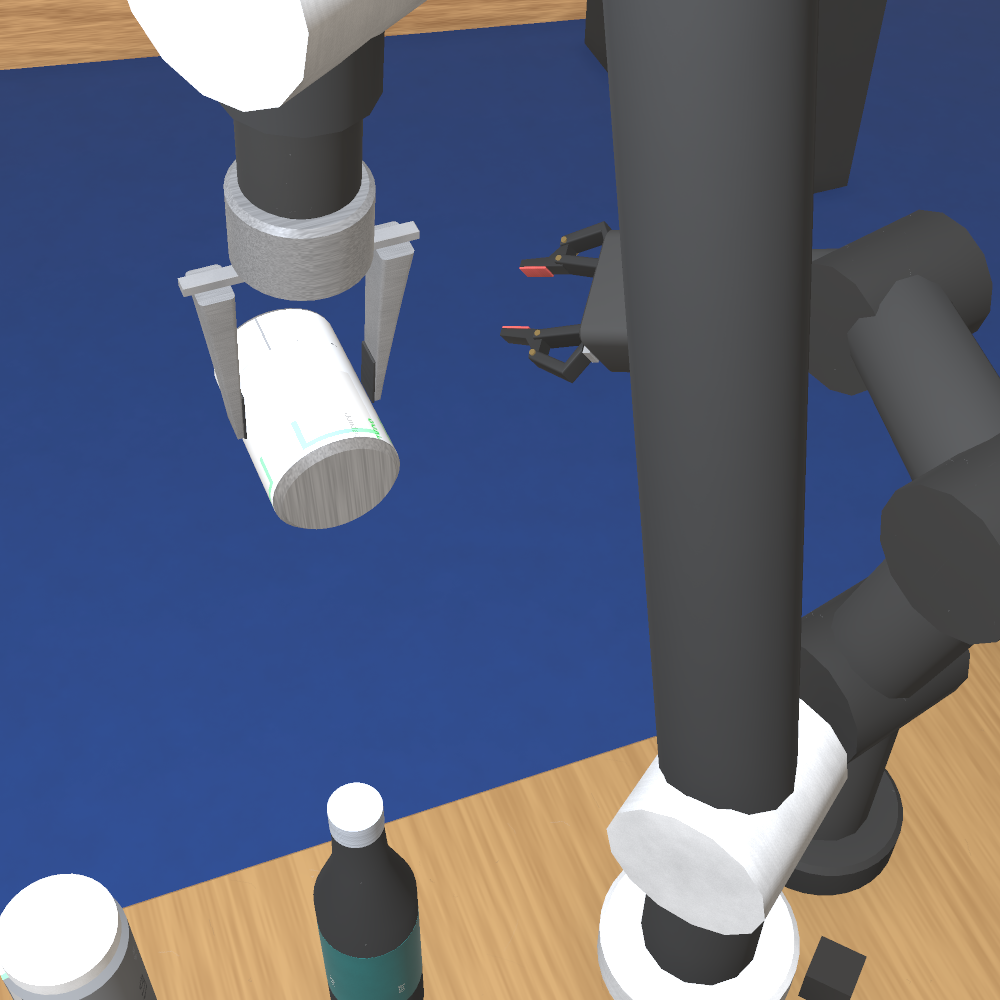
> Does the can @ (310, 422) lie farther from the camera than the cube @ (832, 972)?
No.
> The bottle @ (367, 905) to the cube @ (832, 972), how far in millimetres? No need to be exact.
About 315 millimeters.
> How far is the bottle @ (367, 905) from where the picture was taken in millimetres? No need to be exact.
About 830 millimeters.
> How far does the jar @ (70, 944) lie from the point of view of this shot in millimetres? No need to be exact.
826 millimeters.
> Out of the surface at (961, 829) and the surface at (436, 355), which is closer in?
The surface at (961, 829), by the look of it.
> i need the depth for the surface at (626, 886)
Use millimetres. No need to be exact.
It's 978 millimeters away.
> Which of the surface at (959, 9) or the surface at (329, 949) is the shorter distance from the camera?
It's the surface at (329, 949).
